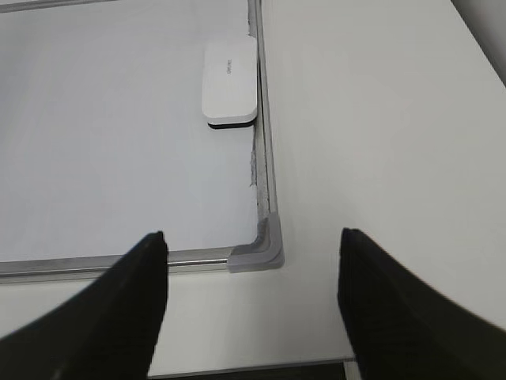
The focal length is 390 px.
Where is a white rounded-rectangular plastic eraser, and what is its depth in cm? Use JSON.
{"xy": [229, 85], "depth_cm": 43.1}
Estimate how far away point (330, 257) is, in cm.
32.2
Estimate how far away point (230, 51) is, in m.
0.47
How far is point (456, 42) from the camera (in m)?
0.46
